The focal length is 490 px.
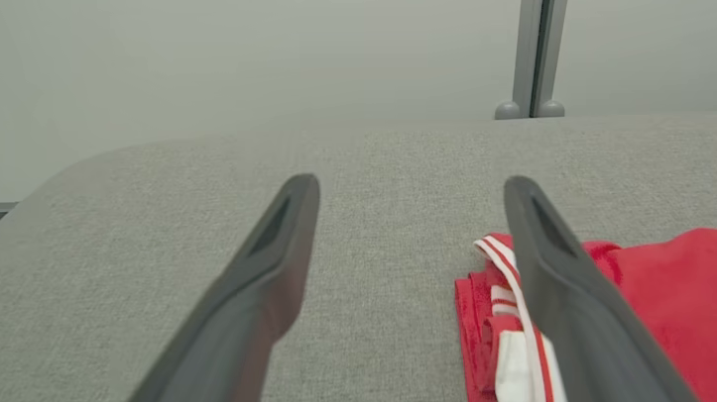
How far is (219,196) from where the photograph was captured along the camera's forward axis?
0.390m

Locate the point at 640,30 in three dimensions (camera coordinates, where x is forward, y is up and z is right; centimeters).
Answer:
(65.3, 25.5, 41.8)

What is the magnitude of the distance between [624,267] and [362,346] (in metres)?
0.139

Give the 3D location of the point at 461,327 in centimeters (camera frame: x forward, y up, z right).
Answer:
(25.0, -6.4, 5.3)

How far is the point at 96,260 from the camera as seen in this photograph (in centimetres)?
34.5

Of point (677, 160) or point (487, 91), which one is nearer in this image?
point (677, 160)

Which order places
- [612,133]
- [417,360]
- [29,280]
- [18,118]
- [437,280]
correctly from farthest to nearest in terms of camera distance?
[18,118], [612,133], [29,280], [437,280], [417,360]

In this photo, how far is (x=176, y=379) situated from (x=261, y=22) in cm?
72.6

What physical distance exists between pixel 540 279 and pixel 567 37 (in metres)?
0.711

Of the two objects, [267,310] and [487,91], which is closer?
[267,310]

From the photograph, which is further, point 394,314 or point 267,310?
point 394,314

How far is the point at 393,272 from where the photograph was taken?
292mm

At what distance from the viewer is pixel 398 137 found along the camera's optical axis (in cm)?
44.7

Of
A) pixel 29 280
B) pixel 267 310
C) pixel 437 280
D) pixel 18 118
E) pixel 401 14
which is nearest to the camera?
pixel 267 310

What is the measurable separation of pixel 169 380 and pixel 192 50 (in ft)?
2.554

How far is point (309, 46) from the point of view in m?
0.734

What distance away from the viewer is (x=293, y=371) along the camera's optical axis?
25.0cm

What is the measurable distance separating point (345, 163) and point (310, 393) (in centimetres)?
21.0

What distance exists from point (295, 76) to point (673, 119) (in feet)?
1.779

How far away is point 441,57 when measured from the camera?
28.28 inches

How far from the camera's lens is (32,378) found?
273mm

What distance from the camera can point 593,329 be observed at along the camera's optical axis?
0.219 feet

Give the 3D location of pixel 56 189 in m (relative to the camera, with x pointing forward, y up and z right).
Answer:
(0.455, 0.012, -0.259)
